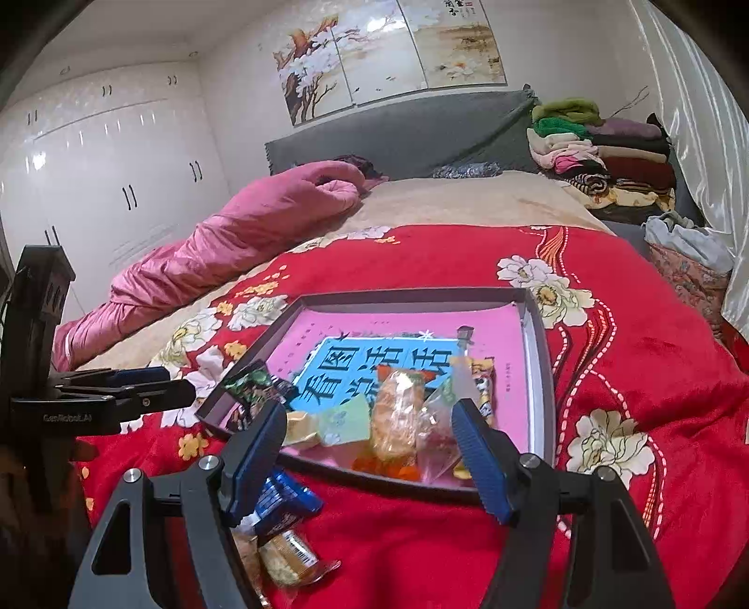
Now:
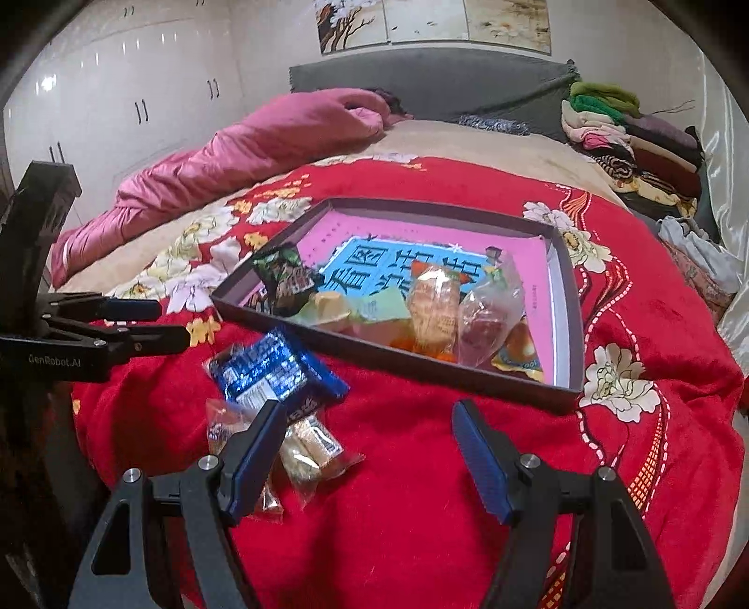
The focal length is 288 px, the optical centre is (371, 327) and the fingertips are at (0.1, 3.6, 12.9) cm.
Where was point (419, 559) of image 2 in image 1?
out of view
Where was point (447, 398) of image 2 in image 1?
[411, 509]
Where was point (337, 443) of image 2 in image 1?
[312, 555]
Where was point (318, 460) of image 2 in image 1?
[296, 569]
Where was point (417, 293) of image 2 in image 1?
[379, 406]
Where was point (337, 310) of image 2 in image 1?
[304, 431]
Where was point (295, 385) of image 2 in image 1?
[272, 504]
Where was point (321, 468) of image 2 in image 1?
[300, 575]
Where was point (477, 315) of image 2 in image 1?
[432, 430]
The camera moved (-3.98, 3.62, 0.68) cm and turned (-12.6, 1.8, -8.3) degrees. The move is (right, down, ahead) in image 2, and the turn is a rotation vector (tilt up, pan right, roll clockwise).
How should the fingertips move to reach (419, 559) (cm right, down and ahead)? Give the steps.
Match in image 1: out of view, so can't triangulate
Estimated depth: about 11.1 cm
Right of the camera: about 2.4 cm
Down from the camera: about 11.9 cm
Offset = (right, down, depth) - fingertips = (2.4, 11.9, 11.1) - (0.1, 3.6, 12.9) = (2.3, 8.3, -1.8) cm
If I closed now, would that point be between the fingertips? no
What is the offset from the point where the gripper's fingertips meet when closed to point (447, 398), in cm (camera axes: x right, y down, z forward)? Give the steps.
Match in image 1: (411, 509)
Lens distortion: significant, but it mostly cancels in the depth
With the camera's turn undone = (411, 509) rotated by (12.6, -1.8, 8.3) degrees = (379, 433)
Disparity in x = 379 - 447 = -68 px
Pixels from centre = 379 - 371 = 8 px
Depth = (focal length * move right - pixels from centre * move ahead) / disparity = (288 * (-3.98) - 8 * 0.68) / (-68) = (-1146.24 - 5.44) / (-68) = -1151.68 / (-68) = 16.9 cm
Right of the camera: about 4.6 cm
Down from the camera: about 4.3 cm
Offset = (right, down, depth) - fingertips = (4.6, 4.3, 16.9) - (0.1, 3.6, 12.9) = (4.5, 0.7, 4.0) cm
If I closed now, would that point be between the fingertips? no
